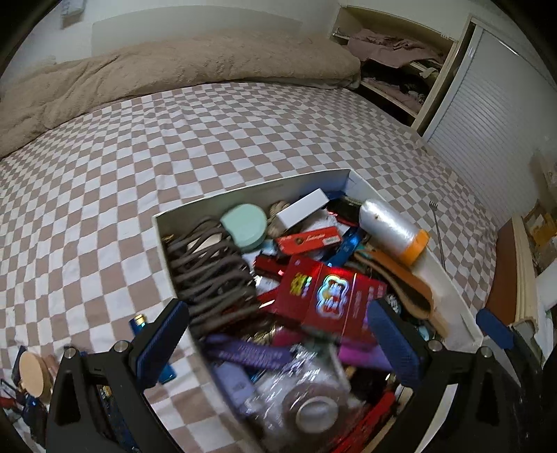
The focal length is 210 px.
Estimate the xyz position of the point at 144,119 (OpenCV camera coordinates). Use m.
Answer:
(-0.375, -0.342, 0.456)

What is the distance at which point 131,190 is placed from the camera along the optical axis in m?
0.310

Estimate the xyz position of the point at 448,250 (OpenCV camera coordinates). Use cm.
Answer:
(40.4, 2.7, 38.2)

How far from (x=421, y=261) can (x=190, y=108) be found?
26.77 inches

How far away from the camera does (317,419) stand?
0.107 m

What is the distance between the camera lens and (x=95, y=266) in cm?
22.2

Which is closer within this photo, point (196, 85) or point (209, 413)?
point (209, 413)

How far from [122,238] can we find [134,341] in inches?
10.21

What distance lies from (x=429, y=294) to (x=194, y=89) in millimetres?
903

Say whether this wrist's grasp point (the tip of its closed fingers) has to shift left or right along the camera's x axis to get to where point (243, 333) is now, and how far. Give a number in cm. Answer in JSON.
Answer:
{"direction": "left", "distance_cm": 2.6}

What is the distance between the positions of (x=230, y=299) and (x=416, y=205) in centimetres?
51.9

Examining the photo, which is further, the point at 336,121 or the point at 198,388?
the point at 336,121

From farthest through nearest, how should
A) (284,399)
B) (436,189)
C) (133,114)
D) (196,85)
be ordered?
(196,85), (436,189), (133,114), (284,399)

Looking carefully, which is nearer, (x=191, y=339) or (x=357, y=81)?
(x=191, y=339)

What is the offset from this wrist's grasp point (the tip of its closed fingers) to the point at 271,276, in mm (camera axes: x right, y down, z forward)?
(-4, -1, 63)

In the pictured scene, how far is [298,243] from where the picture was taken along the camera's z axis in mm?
200

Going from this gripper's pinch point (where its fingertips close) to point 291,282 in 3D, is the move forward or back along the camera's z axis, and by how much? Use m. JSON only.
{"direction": "forward", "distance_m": 0.031}

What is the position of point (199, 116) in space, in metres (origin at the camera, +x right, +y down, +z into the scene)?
(-0.214, -0.343, 0.500)

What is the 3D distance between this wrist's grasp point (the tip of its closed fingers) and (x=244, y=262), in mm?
41

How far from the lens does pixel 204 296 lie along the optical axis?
0.146 metres

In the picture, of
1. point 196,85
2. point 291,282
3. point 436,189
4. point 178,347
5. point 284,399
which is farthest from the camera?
point 196,85

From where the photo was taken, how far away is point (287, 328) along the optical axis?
166 millimetres

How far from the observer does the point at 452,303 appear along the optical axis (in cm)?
19.2

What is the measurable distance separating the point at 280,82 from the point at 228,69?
25.6 cm

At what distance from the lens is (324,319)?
146 mm

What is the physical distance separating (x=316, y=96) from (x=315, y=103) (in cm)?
11.1

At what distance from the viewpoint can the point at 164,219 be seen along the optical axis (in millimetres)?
174
